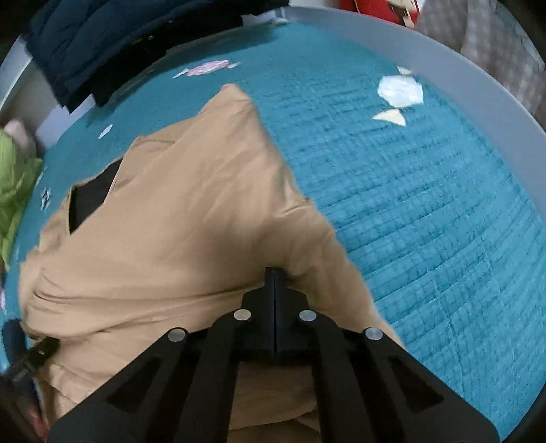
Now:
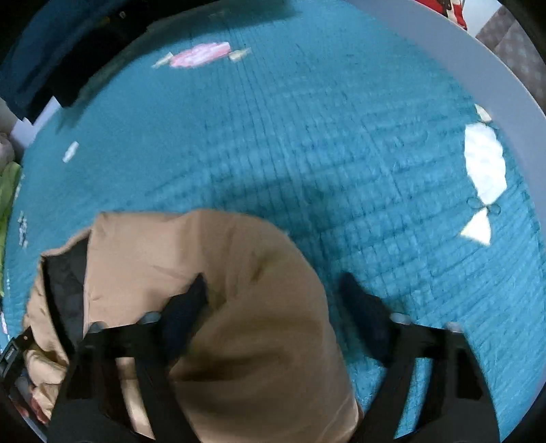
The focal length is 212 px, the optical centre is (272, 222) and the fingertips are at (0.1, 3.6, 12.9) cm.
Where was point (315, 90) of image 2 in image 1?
[276, 74]
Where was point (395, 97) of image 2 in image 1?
[328, 70]
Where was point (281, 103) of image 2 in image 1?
[256, 82]
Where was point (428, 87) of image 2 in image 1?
[355, 62]
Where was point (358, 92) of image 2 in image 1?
[304, 71]
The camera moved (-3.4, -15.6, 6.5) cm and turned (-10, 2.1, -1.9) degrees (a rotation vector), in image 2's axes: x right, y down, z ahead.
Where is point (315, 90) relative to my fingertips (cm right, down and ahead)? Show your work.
In image 1: (276, 74)
Lens distortion: too large to triangulate
Depth ≈ 16.6 cm
Right of the camera ≈ 4.0 cm
Down from the camera ≈ -12.3 cm
Offset = (right, down, depth) − fingertips = (4.0, -12.3, 16.6) − (0.1, 3.6, 12.9) = (3.9, -15.9, 3.7) cm
Between the fingers? no
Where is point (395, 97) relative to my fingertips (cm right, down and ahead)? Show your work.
In image 1: (328, 70)
Lens distortion: too large to triangulate
Depth ≈ 15.4 cm
Right of the camera ≈ 12.0 cm
Down from the camera ≈ -12.2 cm
Offset = (right, down, depth) − fingertips = (12.0, -12.2, 15.4) − (0.1, 3.6, 12.9) = (11.9, -15.8, 2.5) cm
Between the fingers? no
